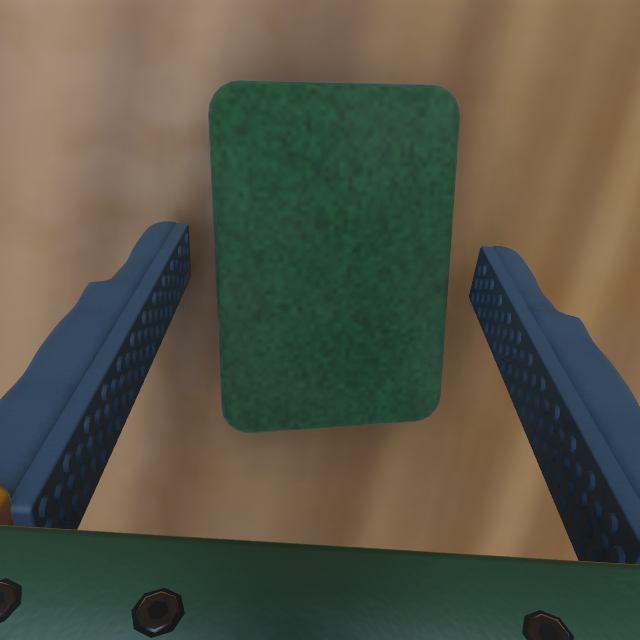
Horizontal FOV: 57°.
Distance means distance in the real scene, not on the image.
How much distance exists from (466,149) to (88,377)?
0.138m

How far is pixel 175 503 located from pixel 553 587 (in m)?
0.168

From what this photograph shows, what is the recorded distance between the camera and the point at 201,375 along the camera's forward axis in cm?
19.4

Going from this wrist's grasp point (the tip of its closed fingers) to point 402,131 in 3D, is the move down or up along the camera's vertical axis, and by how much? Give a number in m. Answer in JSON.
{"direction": "up", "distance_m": 0.032}

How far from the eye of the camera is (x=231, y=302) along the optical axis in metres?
0.156

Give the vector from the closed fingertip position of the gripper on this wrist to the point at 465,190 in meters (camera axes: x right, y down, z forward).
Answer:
(0.044, -0.025, 0.023)

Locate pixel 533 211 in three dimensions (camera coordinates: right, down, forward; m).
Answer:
(0.072, -0.036, 0.197)

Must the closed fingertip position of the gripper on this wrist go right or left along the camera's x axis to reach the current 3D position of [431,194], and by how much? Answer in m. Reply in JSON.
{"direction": "right", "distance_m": 0.026}

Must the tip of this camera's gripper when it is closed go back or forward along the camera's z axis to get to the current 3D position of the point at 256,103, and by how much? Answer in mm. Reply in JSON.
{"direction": "back", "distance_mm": 24}

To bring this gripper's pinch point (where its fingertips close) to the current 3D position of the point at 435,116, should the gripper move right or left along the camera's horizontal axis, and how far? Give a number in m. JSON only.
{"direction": "right", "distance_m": 0.026}

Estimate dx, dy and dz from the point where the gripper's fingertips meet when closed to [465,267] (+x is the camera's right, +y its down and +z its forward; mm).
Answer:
(46, -1, 31)

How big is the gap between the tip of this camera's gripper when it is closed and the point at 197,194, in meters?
0.047

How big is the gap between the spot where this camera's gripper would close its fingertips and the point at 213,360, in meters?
0.056

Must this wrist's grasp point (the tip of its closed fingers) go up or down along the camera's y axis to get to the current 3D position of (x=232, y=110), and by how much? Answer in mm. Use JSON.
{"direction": "up", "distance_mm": 34}

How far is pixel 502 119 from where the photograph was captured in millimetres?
186

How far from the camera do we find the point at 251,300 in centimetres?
15.7

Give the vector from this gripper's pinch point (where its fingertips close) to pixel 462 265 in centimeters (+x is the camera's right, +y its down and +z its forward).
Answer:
(4.4, -0.2, 3.1)

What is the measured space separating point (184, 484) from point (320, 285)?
94 mm

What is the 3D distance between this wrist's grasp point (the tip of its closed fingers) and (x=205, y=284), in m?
0.044

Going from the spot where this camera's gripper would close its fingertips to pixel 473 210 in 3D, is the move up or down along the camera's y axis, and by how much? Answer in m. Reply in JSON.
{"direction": "up", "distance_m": 0.019}
